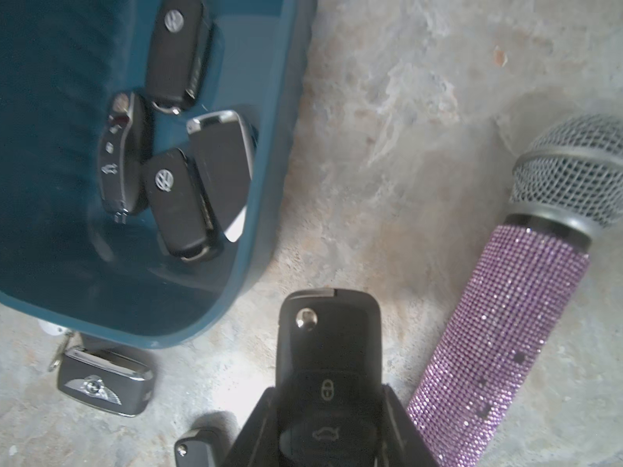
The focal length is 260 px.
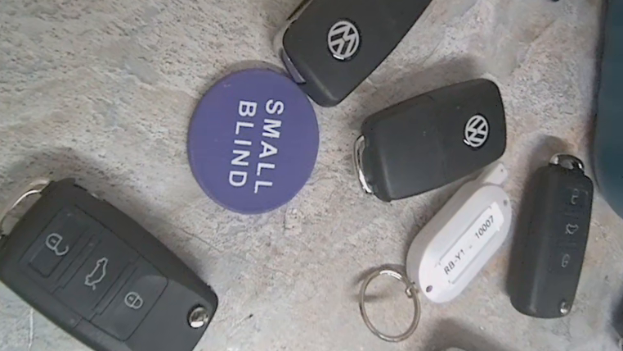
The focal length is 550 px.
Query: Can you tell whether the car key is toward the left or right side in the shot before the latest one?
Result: left
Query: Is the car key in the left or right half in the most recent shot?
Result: left
